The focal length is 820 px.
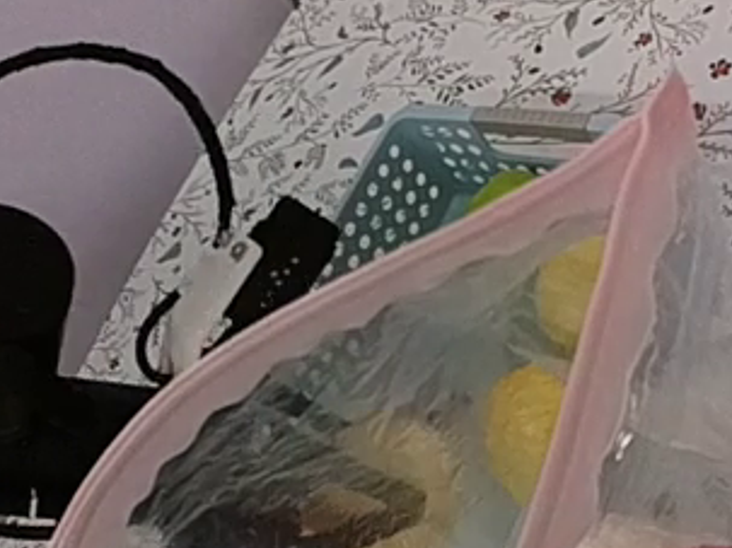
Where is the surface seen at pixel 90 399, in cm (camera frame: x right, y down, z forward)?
(-10.5, 4.6, 29.8)

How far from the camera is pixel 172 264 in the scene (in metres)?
0.748

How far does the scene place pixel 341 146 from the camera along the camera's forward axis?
0.688 metres

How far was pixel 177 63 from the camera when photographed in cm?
85.1

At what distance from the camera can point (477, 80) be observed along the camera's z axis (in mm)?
635

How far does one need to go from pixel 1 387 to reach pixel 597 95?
44.7 centimetres

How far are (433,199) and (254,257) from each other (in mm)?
275

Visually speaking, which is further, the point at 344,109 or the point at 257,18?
the point at 257,18

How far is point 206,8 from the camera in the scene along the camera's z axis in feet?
2.847

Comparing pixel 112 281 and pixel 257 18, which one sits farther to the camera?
pixel 257 18

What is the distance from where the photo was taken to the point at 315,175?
69.0 cm

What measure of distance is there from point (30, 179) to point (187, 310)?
0.513m

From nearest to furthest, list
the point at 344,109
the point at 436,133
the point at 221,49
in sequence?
the point at 436,133, the point at 344,109, the point at 221,49

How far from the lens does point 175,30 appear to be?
2.766 ft

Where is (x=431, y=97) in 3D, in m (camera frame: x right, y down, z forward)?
(0.051, -0.142, 0.654)

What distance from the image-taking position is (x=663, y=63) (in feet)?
1.743

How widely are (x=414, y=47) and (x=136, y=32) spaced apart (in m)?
0.302

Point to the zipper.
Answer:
[583,430]
